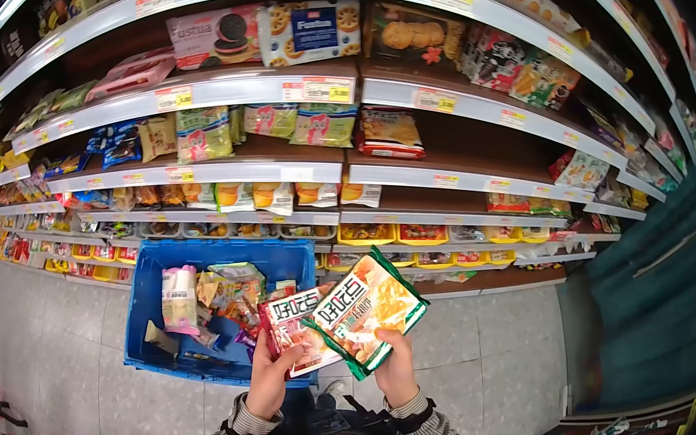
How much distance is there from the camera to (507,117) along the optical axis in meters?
0.427

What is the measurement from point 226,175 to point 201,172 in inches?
2.22

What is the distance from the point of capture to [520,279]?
150.2 centimetres

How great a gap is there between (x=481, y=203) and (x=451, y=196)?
110 mm

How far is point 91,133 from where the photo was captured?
0.441m

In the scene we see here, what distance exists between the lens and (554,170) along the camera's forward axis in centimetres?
63.0

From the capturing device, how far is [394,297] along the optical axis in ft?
1.202

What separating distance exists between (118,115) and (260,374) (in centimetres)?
66.5

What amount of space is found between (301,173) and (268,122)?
0.444 feet

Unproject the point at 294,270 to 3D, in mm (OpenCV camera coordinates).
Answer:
(-184, 183, 927)

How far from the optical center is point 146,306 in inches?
25.75

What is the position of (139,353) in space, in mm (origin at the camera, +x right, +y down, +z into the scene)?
(-624, 413, 565)

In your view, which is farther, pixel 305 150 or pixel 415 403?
pixel 305 150

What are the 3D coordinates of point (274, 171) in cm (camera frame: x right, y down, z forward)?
(-14.7, -9.3, 53.2)

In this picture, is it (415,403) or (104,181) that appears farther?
(104,181)

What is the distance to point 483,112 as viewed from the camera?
1.350ft

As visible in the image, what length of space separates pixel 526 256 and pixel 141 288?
159.1cm

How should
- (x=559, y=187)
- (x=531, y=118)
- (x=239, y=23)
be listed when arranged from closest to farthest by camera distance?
1. (x=239, y=23)
2. (x=531, y=118)
3. (x=559, y=187)

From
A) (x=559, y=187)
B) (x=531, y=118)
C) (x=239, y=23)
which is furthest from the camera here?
(x=559, y=187)

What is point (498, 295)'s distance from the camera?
1501 mm

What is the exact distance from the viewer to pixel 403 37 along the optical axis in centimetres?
38.1

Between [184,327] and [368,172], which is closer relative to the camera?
[368,172]

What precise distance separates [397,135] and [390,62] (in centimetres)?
15.9
